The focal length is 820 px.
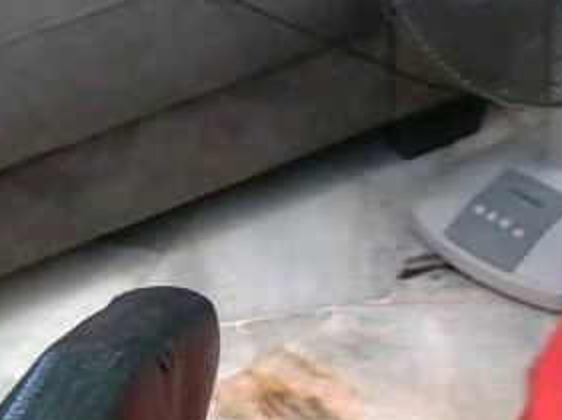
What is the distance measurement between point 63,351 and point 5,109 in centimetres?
69.5

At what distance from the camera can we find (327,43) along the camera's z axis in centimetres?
83.0

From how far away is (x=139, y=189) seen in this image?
0.871 meters

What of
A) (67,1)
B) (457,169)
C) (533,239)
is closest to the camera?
(67,1)

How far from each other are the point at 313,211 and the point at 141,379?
2.961 ft

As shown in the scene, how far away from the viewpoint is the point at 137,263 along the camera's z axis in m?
0.956

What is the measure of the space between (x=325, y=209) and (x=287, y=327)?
18.3 centimetres

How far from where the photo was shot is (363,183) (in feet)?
3.288

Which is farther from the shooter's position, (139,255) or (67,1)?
(139,255)

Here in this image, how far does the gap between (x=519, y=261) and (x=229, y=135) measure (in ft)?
1.077

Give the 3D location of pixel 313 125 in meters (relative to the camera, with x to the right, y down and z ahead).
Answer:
(0.037, -0.092, 0.906)

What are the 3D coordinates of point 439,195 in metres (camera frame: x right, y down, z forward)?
(0.178, -0.017, 0.907)

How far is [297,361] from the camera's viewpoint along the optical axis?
32.12 inches

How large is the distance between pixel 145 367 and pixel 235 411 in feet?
2.382

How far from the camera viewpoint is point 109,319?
89mm

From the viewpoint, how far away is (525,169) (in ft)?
2.887

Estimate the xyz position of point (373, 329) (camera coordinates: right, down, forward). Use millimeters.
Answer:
(94, 122, 829)

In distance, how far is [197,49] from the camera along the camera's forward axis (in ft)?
2.566

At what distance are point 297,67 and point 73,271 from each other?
1.139 feet

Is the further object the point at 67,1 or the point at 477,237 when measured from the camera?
the point at 477,237

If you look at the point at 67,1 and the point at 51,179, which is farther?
the point at 51,179

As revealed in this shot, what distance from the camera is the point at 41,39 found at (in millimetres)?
718

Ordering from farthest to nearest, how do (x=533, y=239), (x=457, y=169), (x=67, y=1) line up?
(x=457, y=169) → (x=533, y=239) → (x=67, y=1)
